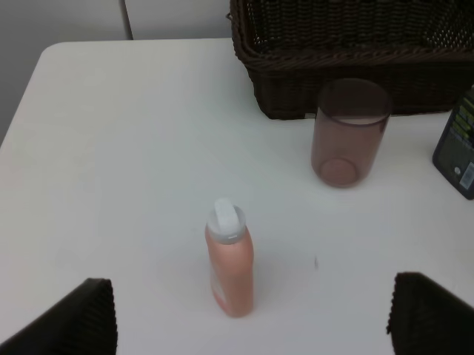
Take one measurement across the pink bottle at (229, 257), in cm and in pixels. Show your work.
True size ≈ 3.3 cm
Opposite edges: (210, 260), (253, 255)
Size in the image = √((253 − 210)² + (260 − 255)²) = 43 px
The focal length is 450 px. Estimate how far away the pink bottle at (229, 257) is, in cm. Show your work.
Depth = focal length × true size / size in the image = 450 × 3.3 / 43 = 34.5 cm
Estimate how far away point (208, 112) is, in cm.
55.3
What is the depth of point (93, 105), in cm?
56.4
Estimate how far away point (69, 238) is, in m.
0.44
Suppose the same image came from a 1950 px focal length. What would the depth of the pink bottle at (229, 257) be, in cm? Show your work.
Depth = focal length × true size / size in the image = 1950 × 3.3 / 43 = 149.7 cm
